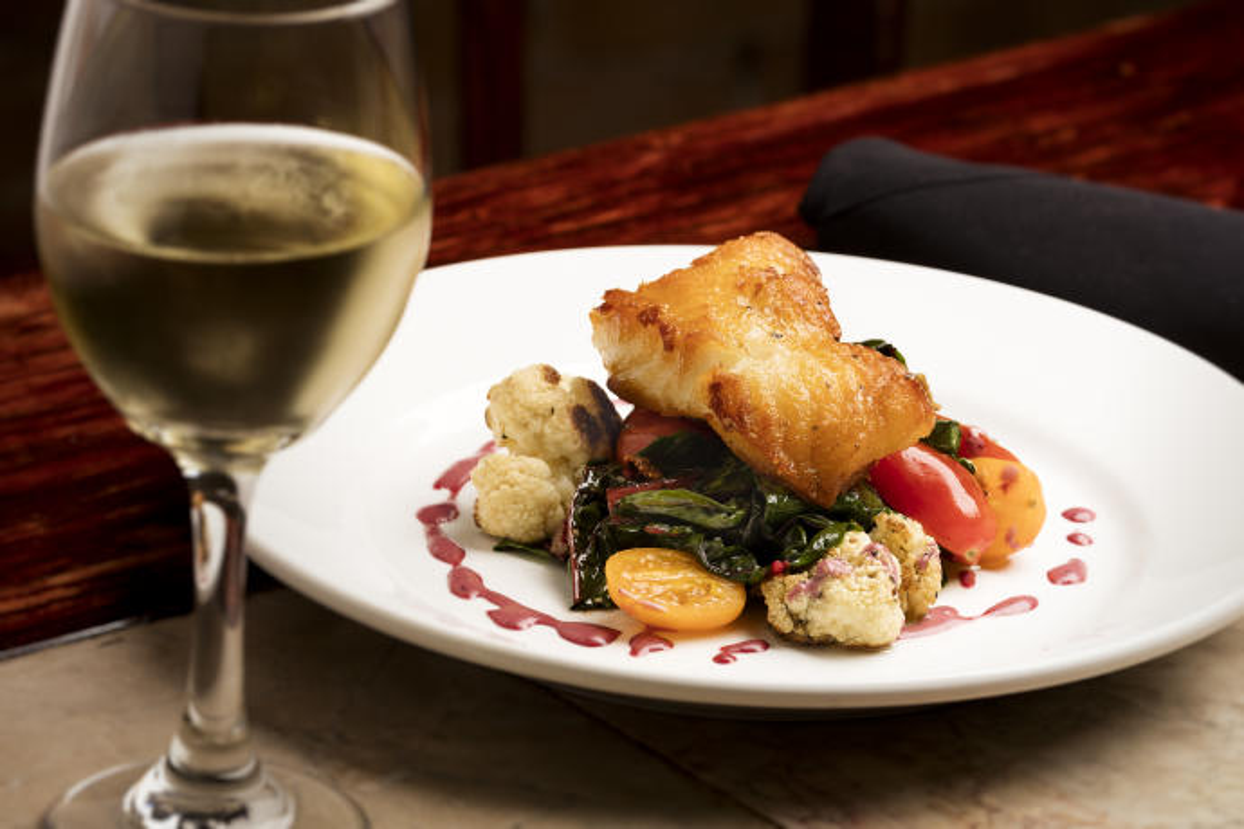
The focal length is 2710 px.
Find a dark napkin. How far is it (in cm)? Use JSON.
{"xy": [1041, 236], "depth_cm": 96.2}
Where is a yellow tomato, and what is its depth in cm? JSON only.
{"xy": [671, 590], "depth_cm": 67.7}
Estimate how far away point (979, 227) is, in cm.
96.5
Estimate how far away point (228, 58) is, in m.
0.53
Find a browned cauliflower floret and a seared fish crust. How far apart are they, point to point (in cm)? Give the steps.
Browned cauliflower floret: pixel (539, 449), depth ≈ 73.9 cm
Seared fish crust: pixel (761, 366), depth ≈ 71.3 cm
Offset across the image ≈ 6.3 cm
Depth offset = 73.9 − 71.3 = 2.6 cm
Total distance = √(offset across the image² + depth offset²) = √(6.3² + 2.6²) = 6.8 cm
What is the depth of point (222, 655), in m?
0.58
